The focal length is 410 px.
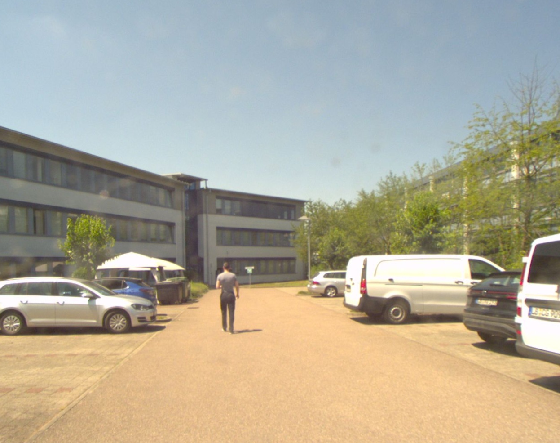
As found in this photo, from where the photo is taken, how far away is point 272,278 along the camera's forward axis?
47336mm

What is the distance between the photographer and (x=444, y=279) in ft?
36.7

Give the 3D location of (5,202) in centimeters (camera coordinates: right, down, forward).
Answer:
(-1533, -106, 2184)

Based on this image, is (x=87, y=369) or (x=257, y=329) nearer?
(x=87, y=369)

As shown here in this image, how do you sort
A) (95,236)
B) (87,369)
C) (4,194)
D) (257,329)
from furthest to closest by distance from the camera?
(4,194) > (95,236) > (257,329) > (87,369)

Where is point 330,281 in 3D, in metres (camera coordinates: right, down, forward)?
(2.62, 3.28, 22.06)

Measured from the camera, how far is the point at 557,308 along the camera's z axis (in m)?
4.60

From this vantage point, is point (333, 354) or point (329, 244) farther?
point (329, 244)

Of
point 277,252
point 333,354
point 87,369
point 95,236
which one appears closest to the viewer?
point 87,369

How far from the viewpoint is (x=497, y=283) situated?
7.75m

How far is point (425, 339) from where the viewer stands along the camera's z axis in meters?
9.33

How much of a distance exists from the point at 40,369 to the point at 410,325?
9309 millimetres

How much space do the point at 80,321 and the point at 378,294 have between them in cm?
776

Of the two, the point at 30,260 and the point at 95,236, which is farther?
the point at 30,260

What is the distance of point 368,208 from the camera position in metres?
33.2

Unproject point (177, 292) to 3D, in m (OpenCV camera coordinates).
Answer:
(-5.01, 3.39, 19.14)

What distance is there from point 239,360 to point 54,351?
428 cm

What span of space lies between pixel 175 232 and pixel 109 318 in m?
28.0

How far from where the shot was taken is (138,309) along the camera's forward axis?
33.5 feet

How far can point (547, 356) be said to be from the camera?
4755 millimetres

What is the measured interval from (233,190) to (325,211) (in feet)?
33.4

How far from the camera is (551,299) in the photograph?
484 cm

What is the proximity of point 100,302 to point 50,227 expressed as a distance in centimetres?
1771
